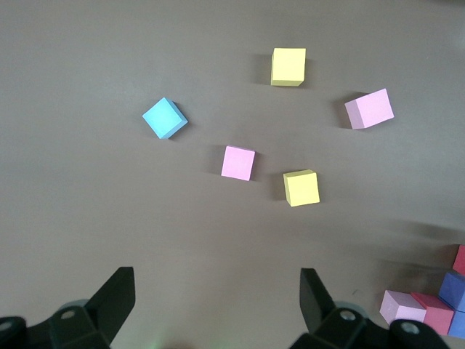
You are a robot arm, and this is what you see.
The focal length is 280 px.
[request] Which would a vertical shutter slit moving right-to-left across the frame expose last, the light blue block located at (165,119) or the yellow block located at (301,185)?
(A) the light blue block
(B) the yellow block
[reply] (A)
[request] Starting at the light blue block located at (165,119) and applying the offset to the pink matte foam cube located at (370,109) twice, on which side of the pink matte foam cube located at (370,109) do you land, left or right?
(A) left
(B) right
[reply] (B)
